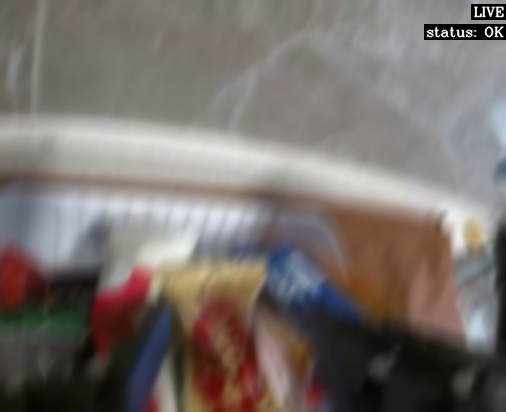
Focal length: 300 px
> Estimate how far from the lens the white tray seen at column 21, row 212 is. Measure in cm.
~14.1 cm
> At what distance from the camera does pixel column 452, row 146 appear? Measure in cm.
~29.4 cm
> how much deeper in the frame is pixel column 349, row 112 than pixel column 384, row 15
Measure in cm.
~7.4 cm
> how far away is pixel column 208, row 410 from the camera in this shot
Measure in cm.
~10.4 cm
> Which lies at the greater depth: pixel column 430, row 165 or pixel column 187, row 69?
Pixel column 430, row 165
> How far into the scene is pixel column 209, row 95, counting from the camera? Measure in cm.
~17.0 cm
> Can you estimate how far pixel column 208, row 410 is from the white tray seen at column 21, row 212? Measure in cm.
~15.2 cm
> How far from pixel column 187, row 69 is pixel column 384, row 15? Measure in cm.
~12.0 cm
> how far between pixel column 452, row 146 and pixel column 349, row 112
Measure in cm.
~18.4 cm
